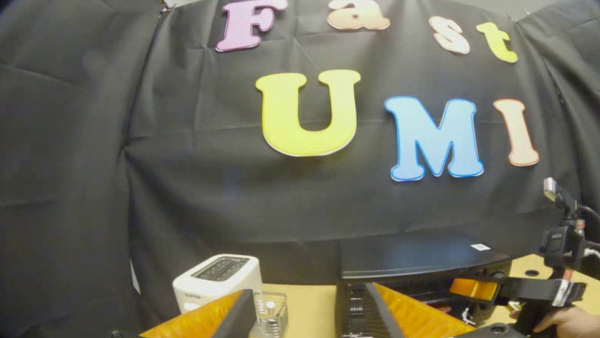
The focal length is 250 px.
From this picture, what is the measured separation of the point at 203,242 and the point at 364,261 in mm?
547

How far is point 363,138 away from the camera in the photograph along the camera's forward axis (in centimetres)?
76.6

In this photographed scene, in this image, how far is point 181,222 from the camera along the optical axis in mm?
760

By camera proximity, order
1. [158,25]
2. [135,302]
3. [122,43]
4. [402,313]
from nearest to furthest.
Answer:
1. [402,313]
2. [135,302]
3. [122,43]
4. [158,25]

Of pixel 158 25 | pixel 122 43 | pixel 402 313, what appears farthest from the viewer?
pixel 158 25

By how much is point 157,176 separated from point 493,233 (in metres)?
1.219

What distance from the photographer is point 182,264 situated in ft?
2.398

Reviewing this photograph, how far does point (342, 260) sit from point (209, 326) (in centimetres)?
41.6

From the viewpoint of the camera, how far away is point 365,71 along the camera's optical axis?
2.623ft

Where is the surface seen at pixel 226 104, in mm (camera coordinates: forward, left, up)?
(803, 254, 256)

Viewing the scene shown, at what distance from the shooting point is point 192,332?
0.269 feet

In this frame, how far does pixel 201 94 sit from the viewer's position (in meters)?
0.817

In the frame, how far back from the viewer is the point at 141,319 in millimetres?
613

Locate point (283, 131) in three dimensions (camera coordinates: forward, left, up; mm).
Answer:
(777, 54, 134)

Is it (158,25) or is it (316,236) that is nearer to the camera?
(316,236)

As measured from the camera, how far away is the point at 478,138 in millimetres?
729

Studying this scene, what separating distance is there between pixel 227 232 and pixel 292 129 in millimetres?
430

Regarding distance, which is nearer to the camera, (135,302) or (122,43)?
(135,302)

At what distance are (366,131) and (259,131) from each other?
1.135ft

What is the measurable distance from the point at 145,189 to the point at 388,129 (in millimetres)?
859

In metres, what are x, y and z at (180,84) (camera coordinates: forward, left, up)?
(0.820, 0.459, 0.371)

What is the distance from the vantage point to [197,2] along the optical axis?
90.7cm
